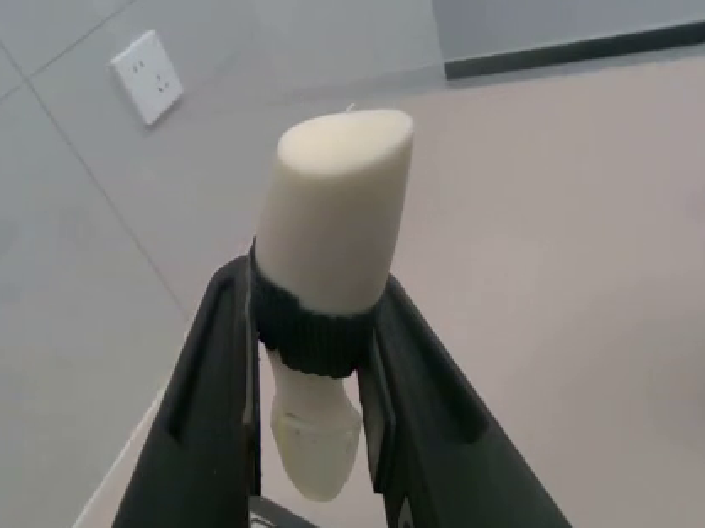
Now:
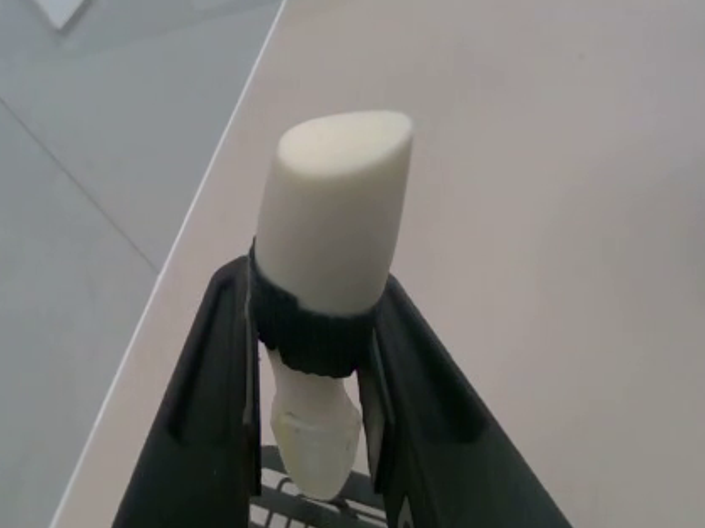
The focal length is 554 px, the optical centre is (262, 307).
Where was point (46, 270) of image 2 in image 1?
[102, 317]
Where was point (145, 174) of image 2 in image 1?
[200, 245]
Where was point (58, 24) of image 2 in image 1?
[149, 121]
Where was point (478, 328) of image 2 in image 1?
hidden
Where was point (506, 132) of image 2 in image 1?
[521, 254]
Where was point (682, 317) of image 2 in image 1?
[643, 446]
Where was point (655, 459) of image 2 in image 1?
out of view
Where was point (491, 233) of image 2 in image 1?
[490, 343]
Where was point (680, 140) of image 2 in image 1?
[673, 285]
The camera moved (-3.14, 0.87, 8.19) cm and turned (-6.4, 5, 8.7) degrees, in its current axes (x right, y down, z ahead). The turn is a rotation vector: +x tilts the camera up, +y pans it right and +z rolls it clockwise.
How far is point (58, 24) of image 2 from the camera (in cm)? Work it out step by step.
Same point in image 1: (149, 121)
Lens distortion: small
Without the rotation = (149, 121) rotated by (6.4, -5, -8.7) degrees = (58, 68)
Parallax in y = 68 - 24 = 44 px
Pixels from centre = 68 - 307 = -239 px
Depth = (focal length * move down - pixels from centre * move ahead) / parallax = (554 * 0.87 - (-239) * 8.19) / 44 = (481.98 - (-1957.41)) / 44 = 2439.39 / 44 = 55.4 cm
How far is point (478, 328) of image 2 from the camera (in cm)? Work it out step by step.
Same point in image 1: hidden, so can't triangulate
Depth by eye: about 49.7 cm
